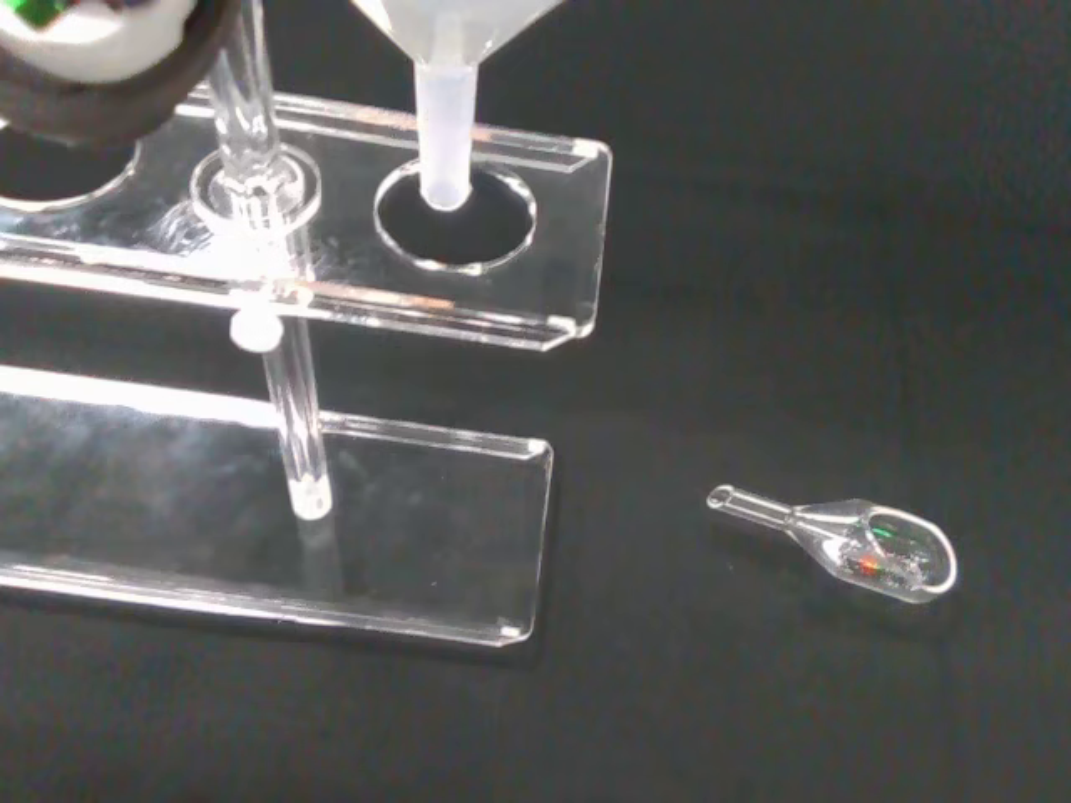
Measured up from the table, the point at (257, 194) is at 7.3 inches.
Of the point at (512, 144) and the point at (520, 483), the point at (520, 483) is lower.
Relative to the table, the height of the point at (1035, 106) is 1.6 inches.
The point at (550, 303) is 7.3 inches above the table.
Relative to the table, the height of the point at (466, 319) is 7.2 inches.
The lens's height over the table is 15.6 inches.
